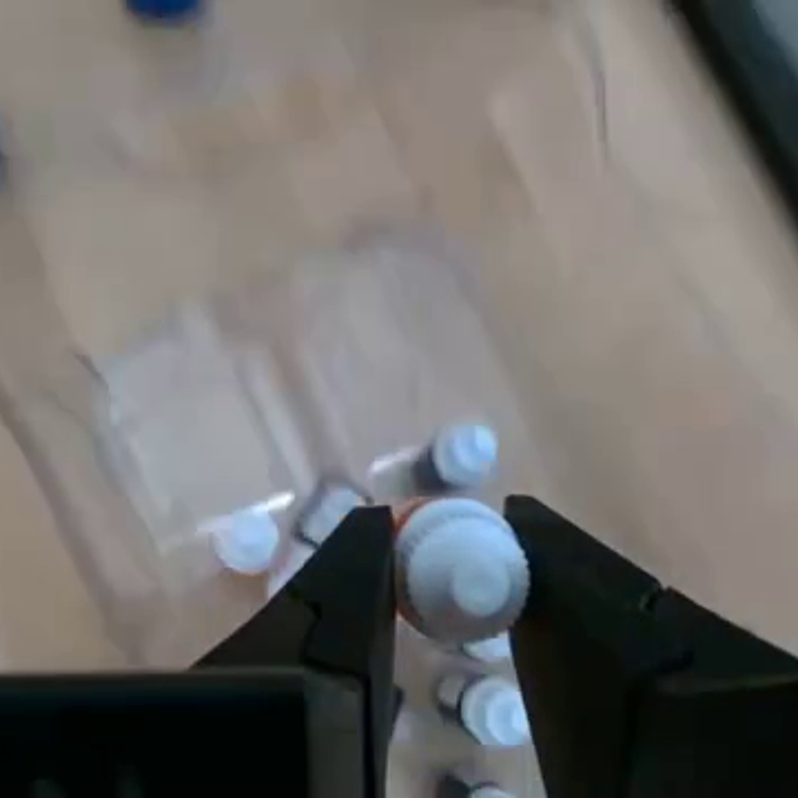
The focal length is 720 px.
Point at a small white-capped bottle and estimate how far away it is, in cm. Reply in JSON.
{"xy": [479, 699], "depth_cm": 22.4}
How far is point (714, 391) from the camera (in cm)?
28.6
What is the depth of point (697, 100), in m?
0.328
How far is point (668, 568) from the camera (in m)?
0.261
